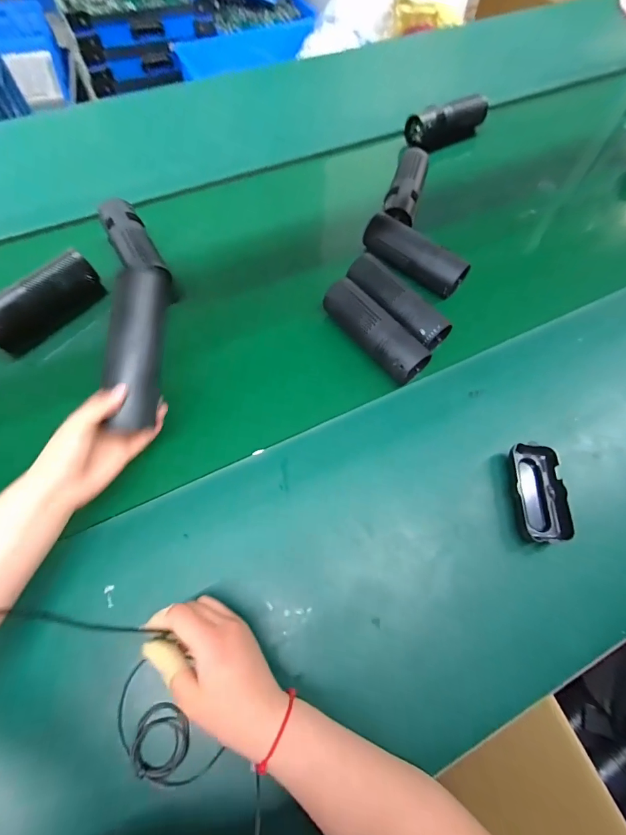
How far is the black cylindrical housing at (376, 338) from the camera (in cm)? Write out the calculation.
Opposite edges: (330, 286), (418, 373)
Actual size ≈ 16.6 cm
Size in pixels = √((418 − 330)² + (373 − 286)²) = 124 px
Focal length ≈ 370 px
Distance = focal length × actual size / size in pixels = 370 × 16.6 / 124 = 49.5 cm
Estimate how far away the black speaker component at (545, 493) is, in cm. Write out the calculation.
Opposite edges: (534, 445), (548, 543)
Actual size ≈ 11.6 cm
Size in pixels = √((548 − 534)² + (543 − 445)²) = 99 px
Distance = focal length × actual size / size in pixels = 370 × 11.6 / 99 = 43.4 cm
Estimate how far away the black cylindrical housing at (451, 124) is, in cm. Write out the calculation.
Opposite edges: (404, 138), (488, 110)
Actual size ≈ 17.5 cm
Size in pixels = √((488 − 404)² + (138 − 110)²) = 89 px
Distance = focal length × actual size / size in pixels = 370 × 17.5 / 89 = 72.8 cm
